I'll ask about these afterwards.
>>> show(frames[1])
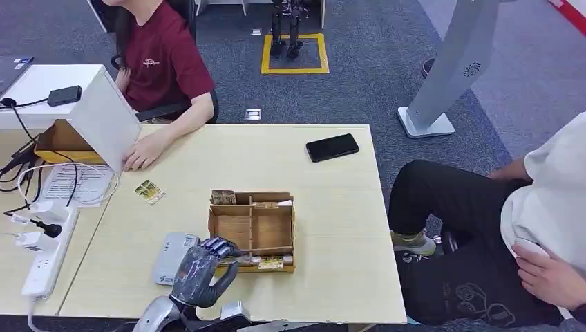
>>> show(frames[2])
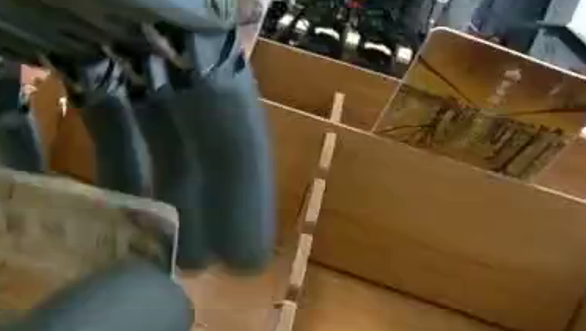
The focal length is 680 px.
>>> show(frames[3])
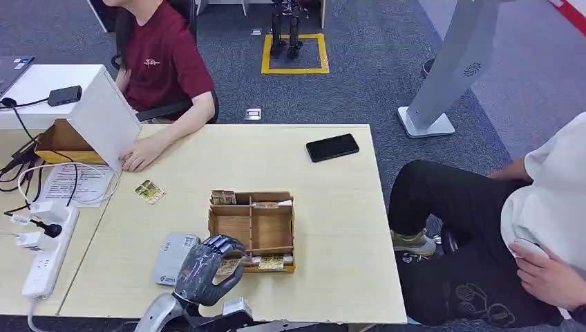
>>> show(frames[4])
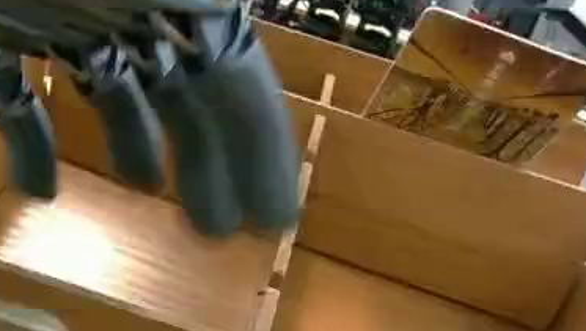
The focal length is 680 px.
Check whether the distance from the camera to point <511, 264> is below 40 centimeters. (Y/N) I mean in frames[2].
Y
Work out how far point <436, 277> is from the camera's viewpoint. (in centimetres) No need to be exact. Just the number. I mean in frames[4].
24
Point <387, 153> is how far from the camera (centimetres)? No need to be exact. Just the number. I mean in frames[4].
23
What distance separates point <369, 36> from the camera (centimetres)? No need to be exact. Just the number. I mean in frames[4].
206
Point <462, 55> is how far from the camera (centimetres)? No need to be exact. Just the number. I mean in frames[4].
20
